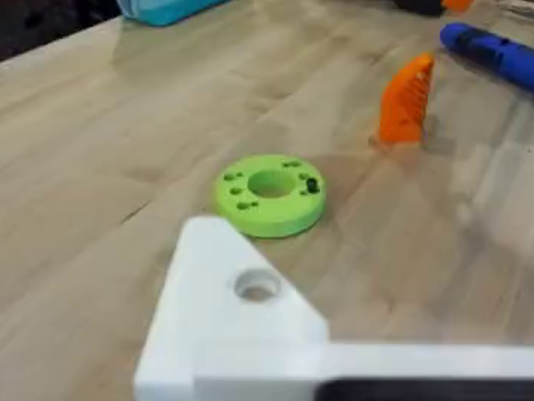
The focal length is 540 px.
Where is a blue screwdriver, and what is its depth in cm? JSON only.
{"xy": [533, 69], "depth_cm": 60.6}
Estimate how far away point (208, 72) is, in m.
0.63
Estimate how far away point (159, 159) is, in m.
0.49
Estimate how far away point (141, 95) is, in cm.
58.2
